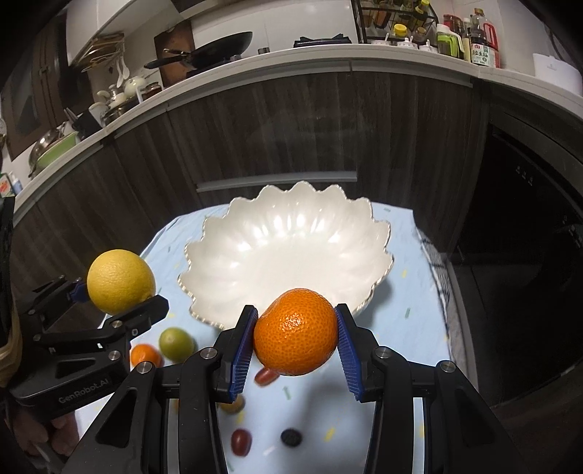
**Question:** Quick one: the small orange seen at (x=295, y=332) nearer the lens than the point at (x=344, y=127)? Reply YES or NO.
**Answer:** YES

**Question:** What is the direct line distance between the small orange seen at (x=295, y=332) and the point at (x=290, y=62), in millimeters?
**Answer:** I'd say 607 millimeters.

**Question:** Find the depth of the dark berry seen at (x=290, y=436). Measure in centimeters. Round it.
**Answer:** About 16 centimeters.

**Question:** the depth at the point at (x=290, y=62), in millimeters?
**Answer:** Roughly 418 millimeters from the viewpoint.

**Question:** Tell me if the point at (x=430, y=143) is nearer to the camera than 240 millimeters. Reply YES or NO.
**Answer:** NO

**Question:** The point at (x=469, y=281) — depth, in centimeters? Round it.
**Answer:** Looks like 59 centimeters.

